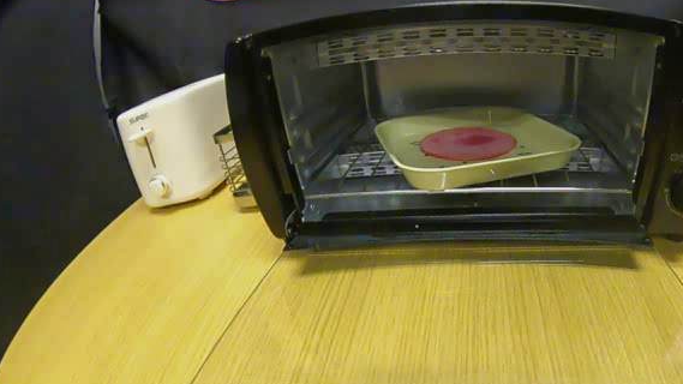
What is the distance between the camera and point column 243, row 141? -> 0.261 metres
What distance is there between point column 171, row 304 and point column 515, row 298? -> 0.274 metres
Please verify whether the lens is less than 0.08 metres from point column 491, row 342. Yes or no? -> no
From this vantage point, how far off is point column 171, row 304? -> 0.295 metres
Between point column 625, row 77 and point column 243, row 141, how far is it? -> 0.267 metres
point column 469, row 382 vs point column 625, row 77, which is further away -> point column 625, row 77
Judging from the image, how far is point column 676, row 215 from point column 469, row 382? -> 0.192 metres
